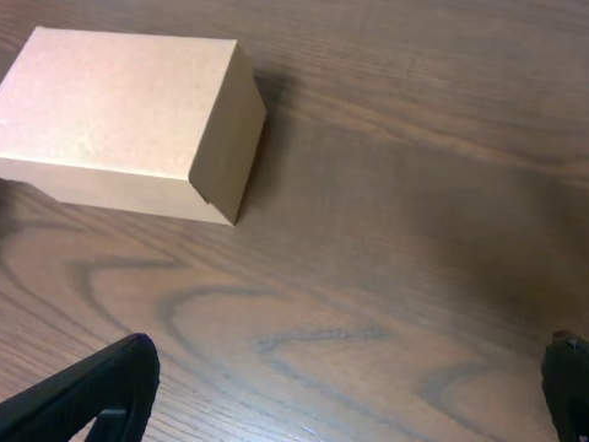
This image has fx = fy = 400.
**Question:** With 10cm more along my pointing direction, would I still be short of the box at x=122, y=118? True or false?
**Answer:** true

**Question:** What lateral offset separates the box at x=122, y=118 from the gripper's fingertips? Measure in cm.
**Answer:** left by 17cm

